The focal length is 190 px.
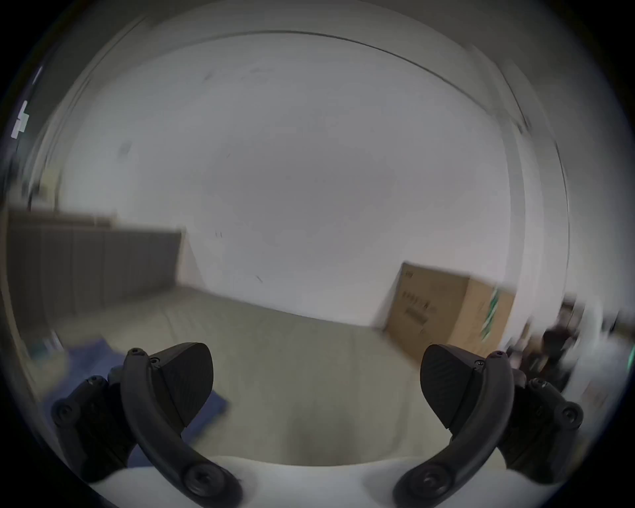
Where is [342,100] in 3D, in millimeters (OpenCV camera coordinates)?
(189, -1173, 1101)

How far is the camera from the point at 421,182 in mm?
1190

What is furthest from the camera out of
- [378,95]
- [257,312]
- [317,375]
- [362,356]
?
[378,95]

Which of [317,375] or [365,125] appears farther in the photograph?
[365,125]

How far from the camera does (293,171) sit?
112.2cm

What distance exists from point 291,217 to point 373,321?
906 mm

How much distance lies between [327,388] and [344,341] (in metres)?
0.42

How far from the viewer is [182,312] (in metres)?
0.69

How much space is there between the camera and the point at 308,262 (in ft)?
3.83

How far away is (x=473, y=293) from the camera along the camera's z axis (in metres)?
0.63

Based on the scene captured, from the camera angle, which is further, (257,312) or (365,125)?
(365,125)

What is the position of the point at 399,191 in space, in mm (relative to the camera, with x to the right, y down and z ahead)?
(570, -441, 1185)

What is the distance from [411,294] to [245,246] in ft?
3.52

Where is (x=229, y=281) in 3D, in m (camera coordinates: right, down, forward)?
(-0.573, 0.176, 1.126)

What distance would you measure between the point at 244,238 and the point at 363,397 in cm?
104.9

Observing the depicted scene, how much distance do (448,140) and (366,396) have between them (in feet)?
6.20

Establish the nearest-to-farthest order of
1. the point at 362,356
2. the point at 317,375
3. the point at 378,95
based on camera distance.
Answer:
1. the point at 317,375
2. the point at 362,356
3. the point at 378,95

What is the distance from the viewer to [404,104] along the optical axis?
44.32 inches

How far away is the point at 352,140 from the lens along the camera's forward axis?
1133 mm

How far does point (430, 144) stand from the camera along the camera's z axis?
1168 mm

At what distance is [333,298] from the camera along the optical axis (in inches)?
47.13

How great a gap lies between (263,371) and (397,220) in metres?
1.17
